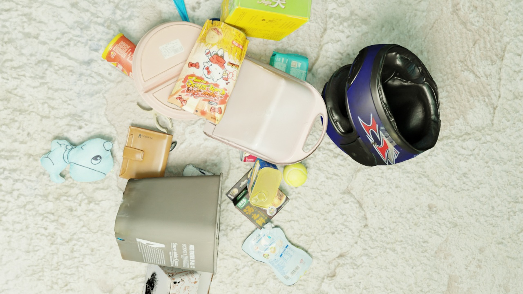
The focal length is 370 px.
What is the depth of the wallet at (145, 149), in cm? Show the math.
Edge pixels: (149, 129), (138, 178)
Physical size ~ 12.3 cm
Size in the image = sqrt((149 - 138)**2 + (178 - 129)**2) = 50 px
Distance from the camera = focal length * physical size / size in the image = 370 * 12.3 / 50 = 91.0 cm
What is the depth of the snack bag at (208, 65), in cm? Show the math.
Edge pixels: (230, 25), (191, 113)
Physical size ~ 21.2 cm
Size in the image = sqrt((230 - 191)**2 + (113 - 25)**2) = 96 px
Distance from the camera = focal length * physical size / size in the image = 370 * 21.2 / 96 = 81.7 cm
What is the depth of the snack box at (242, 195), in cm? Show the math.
Edge pixels: (238, 180), (275, 215)
Physical size ~ 13.3 cm
Size in the image = sqrt((275 - 238)**2 + (215 - 180)**2) = 51 px
Distance from the camera = focal length * physical size / size in the image = 370 * 13.3 / 51 = 96.5 cm
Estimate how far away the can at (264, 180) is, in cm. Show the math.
Edge pixels: (271, 163), (255, 206)
Physical size ~ 10.9 cm
Size in the image = sqrt((271 - 255)**2 + (206 - 163)**2) = 46 px
Distance from the camera = focal length * physical size / size in the image = 370 * 10.9 / 46 = 87.7 cm
